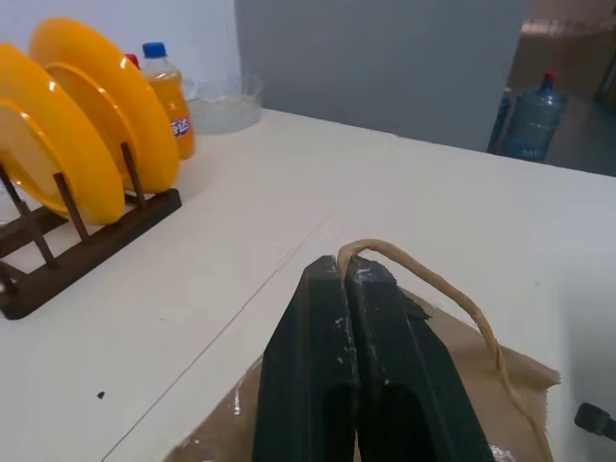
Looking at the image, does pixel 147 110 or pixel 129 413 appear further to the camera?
pixel 147 110

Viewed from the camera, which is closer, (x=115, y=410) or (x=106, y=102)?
(x=115, y=410)

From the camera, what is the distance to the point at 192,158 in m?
0.562

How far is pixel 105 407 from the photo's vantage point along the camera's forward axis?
0.258m

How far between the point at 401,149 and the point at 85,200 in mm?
431

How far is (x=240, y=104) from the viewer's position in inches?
25.04

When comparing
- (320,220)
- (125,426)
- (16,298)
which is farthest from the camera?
(320,220)

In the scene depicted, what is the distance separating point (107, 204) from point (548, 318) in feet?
1.316

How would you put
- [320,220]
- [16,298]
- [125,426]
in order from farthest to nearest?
[320,220] > [16,298] > [125,426]

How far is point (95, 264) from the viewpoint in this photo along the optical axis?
370 mm

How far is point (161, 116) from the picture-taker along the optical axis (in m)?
0.359

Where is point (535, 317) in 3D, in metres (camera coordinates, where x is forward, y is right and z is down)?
(0.318, 0.192, 0.070)

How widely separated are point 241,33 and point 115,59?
485 millimetres

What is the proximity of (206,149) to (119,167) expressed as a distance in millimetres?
207

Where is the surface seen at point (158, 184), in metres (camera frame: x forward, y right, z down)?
(0.413, -0.162, -0.055)

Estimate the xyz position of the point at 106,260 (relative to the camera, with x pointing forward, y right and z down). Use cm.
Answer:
(38.1, -20.2, 2.6)

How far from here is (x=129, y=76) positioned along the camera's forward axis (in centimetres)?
33.8

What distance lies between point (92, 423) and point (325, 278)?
0.827 ft

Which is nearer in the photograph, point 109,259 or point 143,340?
point 143,340

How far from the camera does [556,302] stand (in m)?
0.332

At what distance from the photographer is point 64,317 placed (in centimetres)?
32.4

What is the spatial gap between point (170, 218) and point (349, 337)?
411mm

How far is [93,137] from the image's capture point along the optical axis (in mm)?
304
